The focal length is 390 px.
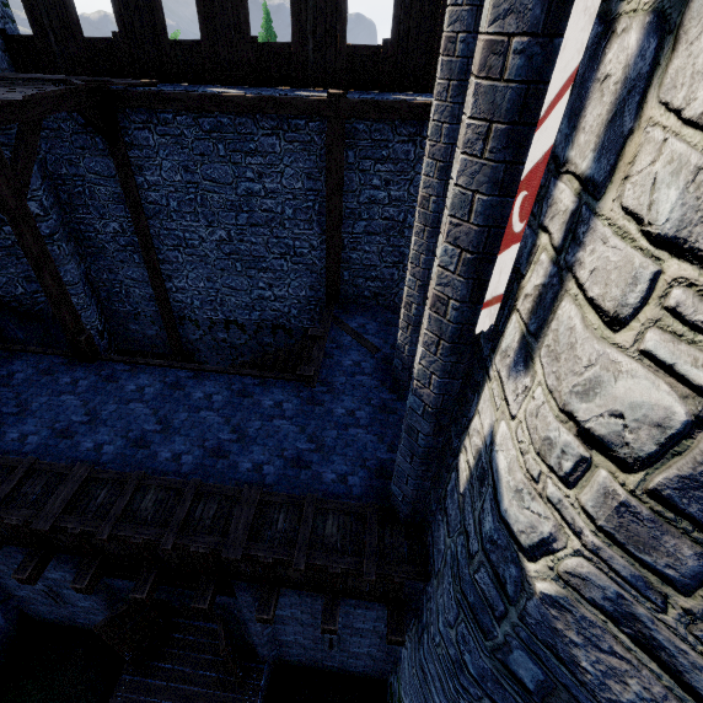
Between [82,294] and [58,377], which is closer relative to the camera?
[58,377]

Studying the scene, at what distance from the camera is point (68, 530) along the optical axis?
19.3 ft

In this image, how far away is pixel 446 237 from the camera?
11.4ft

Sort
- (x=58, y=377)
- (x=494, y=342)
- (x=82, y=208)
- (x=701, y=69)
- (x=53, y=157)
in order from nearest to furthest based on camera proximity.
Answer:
(x=701, y=69) → (x=494, y=342) → (x=58, y=377) → (x=53, y=157) → (x=82, y=208)

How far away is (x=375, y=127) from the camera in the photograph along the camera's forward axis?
8.27 meters

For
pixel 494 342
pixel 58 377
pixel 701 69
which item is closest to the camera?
pixel 701 69

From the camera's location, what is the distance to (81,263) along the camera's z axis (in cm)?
1087

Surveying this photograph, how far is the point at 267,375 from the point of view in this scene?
860 centimetres

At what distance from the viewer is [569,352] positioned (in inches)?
92.3

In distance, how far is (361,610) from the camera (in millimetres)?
6768

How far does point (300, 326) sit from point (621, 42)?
33.7 ft

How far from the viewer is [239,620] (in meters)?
7.88

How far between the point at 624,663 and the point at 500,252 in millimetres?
2696

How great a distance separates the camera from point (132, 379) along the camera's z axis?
8410 mm

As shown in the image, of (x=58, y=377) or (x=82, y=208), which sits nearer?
(x=58, y=377)

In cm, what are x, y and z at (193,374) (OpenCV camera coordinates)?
(-354, 49, 863)

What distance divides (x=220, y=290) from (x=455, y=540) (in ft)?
30.5

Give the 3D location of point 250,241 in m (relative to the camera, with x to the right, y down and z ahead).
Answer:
(-2.71, -2.93, 10.22)

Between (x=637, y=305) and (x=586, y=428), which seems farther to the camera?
(x=586, y=428)

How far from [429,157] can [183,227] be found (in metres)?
7.13

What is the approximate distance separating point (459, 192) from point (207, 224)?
8.49 metres

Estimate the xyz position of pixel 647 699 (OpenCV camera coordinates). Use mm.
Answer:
(1767, 2087, 2511)

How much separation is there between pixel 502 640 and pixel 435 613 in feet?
6.01
